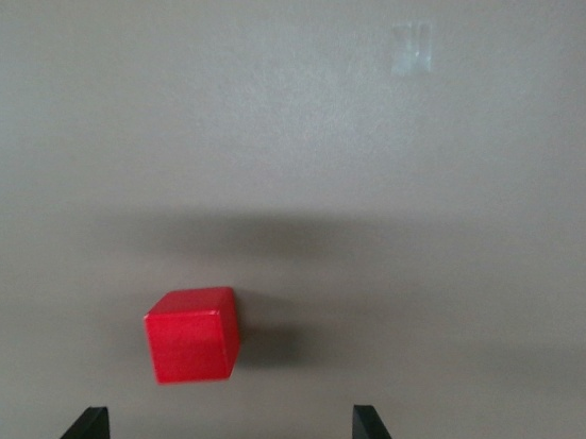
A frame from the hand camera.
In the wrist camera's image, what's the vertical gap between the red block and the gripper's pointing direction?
up by 7 mm
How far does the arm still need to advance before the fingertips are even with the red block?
roughly 95 mm
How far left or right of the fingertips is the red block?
left by 31 mm
